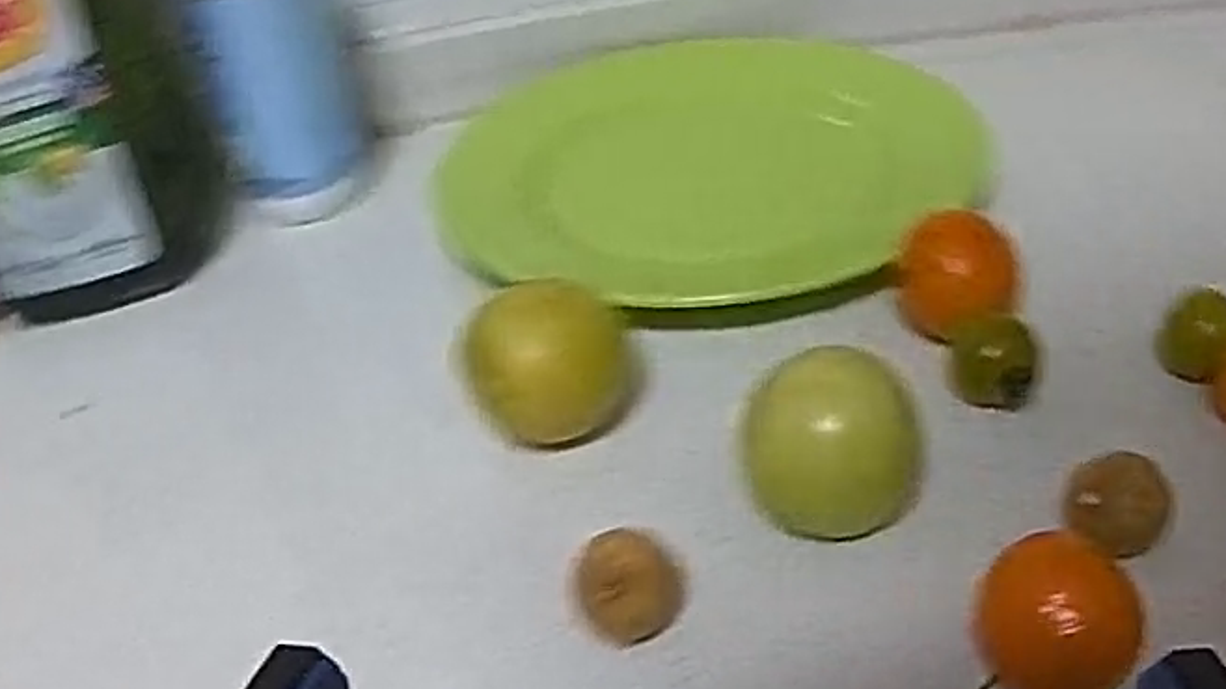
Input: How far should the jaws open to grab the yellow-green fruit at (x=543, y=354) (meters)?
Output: ~0.048 meters
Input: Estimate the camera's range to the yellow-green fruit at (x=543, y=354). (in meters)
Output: ~0.318 meters
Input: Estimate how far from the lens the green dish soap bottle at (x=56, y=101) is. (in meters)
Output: ~0.370 meters
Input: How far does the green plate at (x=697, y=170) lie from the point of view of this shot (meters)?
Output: ~0.468 meters
